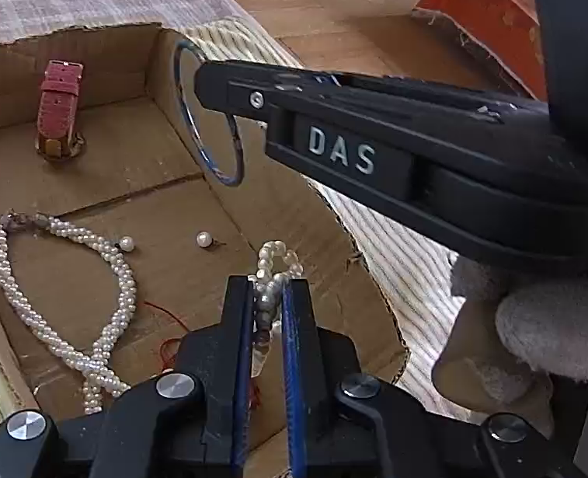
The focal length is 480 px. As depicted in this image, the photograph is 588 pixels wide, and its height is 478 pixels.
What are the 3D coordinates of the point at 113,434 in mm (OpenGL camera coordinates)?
(-28, -32, -68)

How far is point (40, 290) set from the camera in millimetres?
220

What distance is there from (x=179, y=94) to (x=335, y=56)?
0.941 metres

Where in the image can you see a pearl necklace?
(64, 293)

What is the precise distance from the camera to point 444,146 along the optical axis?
8.1cm

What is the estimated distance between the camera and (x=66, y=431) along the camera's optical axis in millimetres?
72

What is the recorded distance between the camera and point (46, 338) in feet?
0.664

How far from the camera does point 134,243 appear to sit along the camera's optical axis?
10.24 inches

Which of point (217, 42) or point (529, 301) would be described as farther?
point (217, 42)

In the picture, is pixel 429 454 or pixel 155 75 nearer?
pixel 429 454

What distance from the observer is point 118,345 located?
224 mm

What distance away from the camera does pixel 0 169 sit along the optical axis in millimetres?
242

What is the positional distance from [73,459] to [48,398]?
6.02 inches

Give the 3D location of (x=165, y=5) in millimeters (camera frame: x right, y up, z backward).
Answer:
(-124, 224, -413)

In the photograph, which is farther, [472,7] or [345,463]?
[472,7]

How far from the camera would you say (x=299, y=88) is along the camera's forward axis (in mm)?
118

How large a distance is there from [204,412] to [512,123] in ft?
0.264

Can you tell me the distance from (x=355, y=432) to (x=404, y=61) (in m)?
1.379

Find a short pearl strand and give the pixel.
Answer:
(278, 259)
